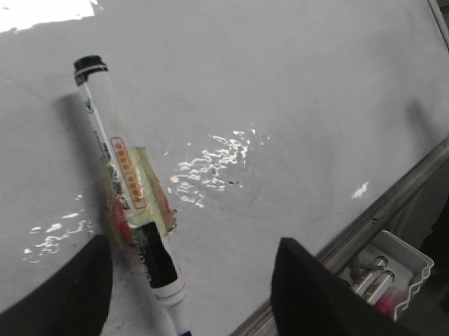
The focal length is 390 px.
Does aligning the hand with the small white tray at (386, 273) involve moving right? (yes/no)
Yes.
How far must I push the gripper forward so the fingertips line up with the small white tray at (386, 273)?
30.0 cm.
